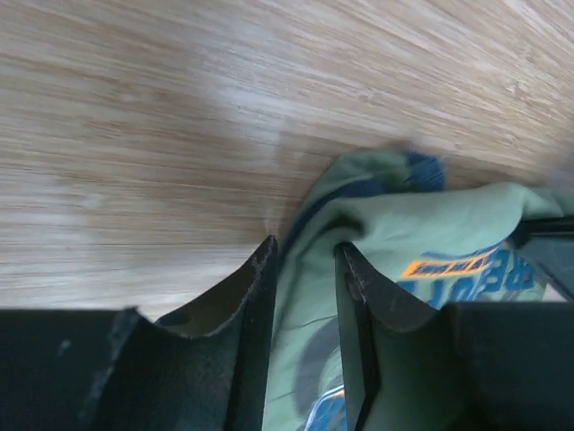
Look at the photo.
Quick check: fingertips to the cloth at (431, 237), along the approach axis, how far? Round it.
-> 1 cm.
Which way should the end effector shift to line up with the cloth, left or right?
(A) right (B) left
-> (A) right
